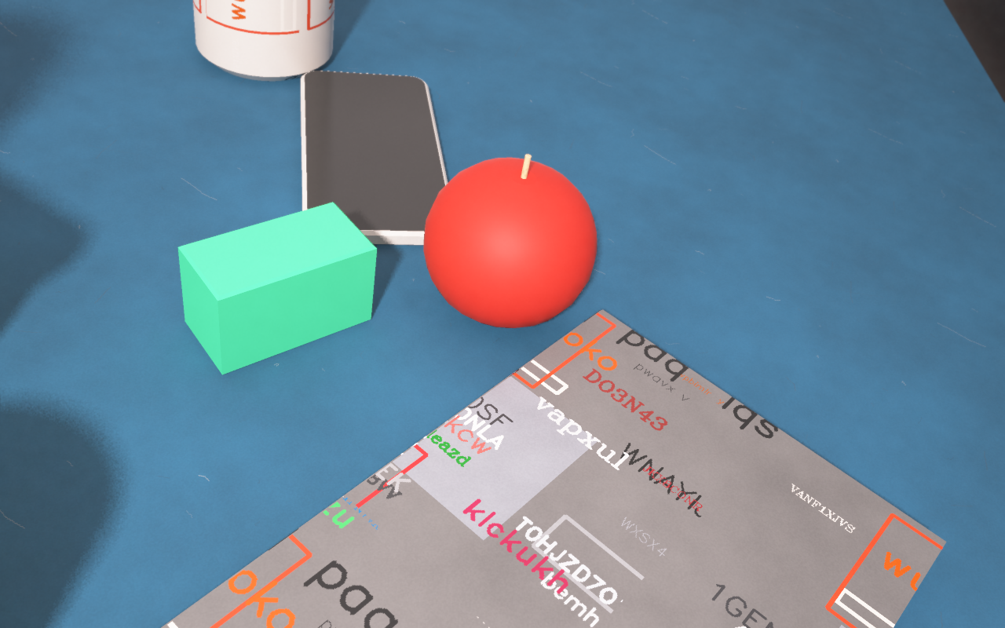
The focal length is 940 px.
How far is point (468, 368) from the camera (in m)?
0.389
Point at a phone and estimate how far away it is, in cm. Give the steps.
Position in the image: (371, 151)
Endpoints: (301, 158), (442, 158)
Span in pixels = 442 - 301 = 141 px
Real span ~ 7.1 cm
Distance from the camera = focal length * real span / span in pixels = 940 * 7.1 / 141 = 47.3 cm
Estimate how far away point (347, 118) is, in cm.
50.0
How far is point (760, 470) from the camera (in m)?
0.350
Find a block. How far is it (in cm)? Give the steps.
Position in the image: (276, 285)
Endpoints: (185, 315), (375, 259)
Span in pixels = sqrt((375 - 185)**2 + (315 - 259)**2) = 198 px
Real span ~ 7.8 cm
Distance from the camera = focal length * real span / span in pixels = 940 * 7.8 / 198 = 37.0 cm
